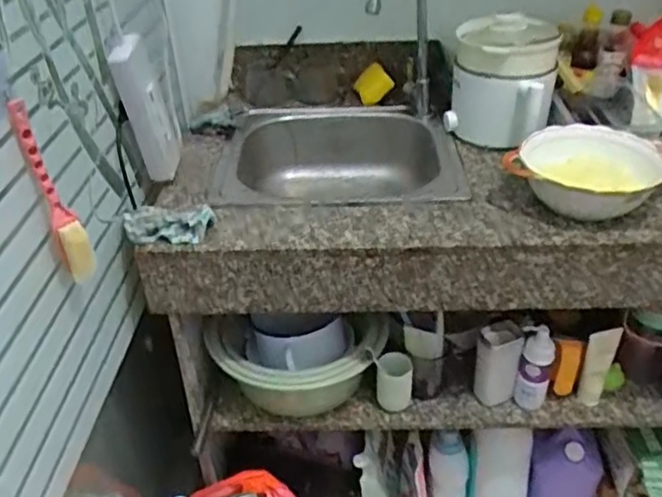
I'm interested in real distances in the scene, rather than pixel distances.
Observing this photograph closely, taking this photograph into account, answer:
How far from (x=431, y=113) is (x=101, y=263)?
68.0 cm

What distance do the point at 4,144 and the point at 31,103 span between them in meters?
0.107

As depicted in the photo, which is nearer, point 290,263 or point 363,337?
point 290,263

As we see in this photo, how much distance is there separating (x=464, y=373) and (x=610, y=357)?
24.3cm

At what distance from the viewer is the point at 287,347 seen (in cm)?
106.4

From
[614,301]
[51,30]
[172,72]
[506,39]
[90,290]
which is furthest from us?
[172,72]

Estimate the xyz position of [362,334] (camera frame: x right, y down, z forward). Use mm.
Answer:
(53, 145, 1076)

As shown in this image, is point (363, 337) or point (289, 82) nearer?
point (363, 337)

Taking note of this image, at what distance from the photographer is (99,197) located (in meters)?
0.860

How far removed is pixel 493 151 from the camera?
43.41 inches

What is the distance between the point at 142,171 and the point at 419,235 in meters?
0.434

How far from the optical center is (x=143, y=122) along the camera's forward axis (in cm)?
93.8

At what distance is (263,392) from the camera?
1.029m

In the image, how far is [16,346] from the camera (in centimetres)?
67.1

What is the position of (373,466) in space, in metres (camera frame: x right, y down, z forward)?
(0.083, 0.420, 1.229)

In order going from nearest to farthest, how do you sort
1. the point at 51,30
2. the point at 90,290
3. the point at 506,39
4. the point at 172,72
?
the point at 51,30
the point at 90,290
the point at 506,39
the point at 172,72

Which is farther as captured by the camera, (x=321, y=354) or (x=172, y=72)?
(x=172, y=72)

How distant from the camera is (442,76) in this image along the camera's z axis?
3.835 ft

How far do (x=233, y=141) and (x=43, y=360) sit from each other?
1.887 feet

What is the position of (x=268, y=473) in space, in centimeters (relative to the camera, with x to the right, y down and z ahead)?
(-11.4, 40.9, 115.7)

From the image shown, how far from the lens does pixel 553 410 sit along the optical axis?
1.097m

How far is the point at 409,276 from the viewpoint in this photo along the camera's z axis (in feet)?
2.936

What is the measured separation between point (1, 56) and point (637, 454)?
1.219 meters
